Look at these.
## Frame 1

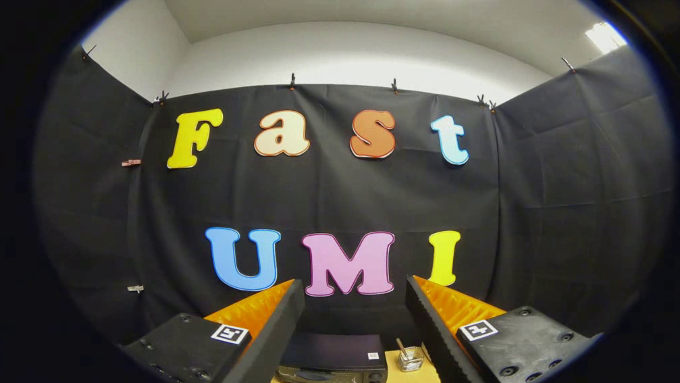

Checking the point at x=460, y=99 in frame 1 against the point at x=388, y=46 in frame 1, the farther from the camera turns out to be the point at x=388, y=46 in frame 1.
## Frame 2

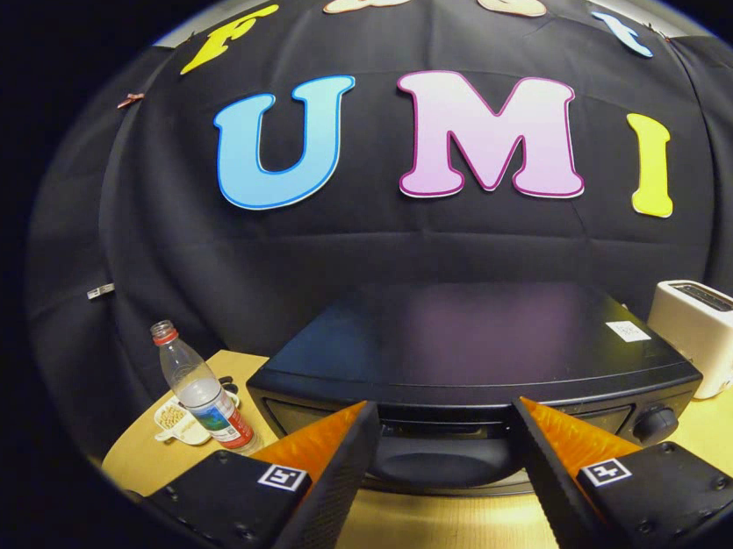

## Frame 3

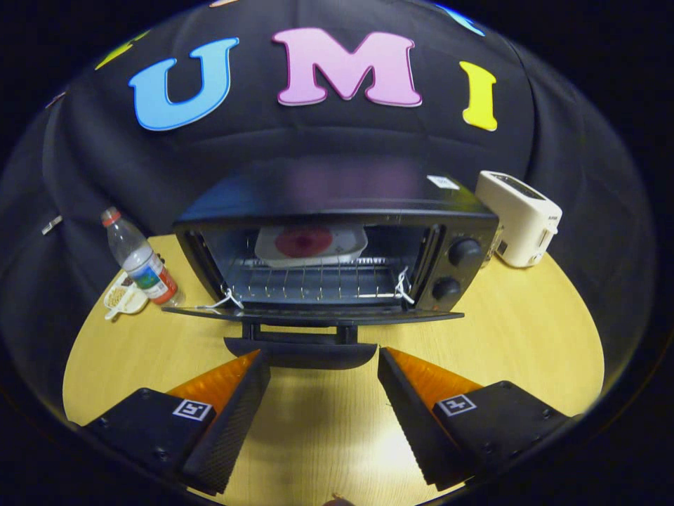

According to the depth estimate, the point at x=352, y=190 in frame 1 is 87 cm from the camera.
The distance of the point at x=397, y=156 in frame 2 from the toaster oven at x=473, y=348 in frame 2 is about 41 cm.
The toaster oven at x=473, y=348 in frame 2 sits 19 cm from the camera.
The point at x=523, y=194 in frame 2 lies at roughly 44 cm from the camera.
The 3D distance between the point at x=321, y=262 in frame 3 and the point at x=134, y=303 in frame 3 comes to 34 cm.
